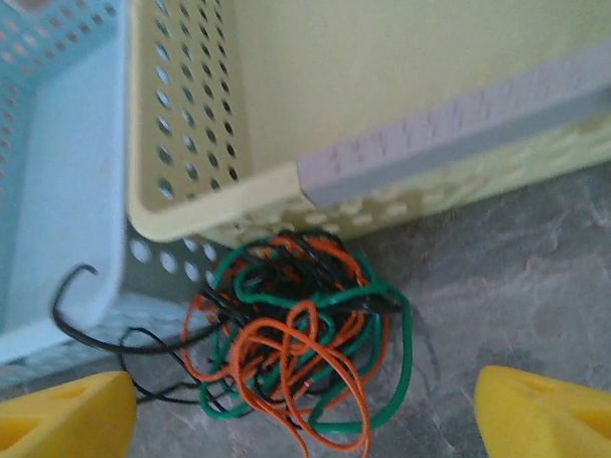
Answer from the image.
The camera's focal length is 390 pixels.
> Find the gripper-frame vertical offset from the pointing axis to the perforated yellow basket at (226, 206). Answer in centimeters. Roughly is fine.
You'd move 3 centimeters up.
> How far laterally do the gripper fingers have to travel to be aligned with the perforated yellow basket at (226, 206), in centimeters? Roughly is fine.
2 centimeters to the left, approximately.
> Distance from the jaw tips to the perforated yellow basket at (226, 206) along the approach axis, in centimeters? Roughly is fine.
That'd be 4 centimeters.
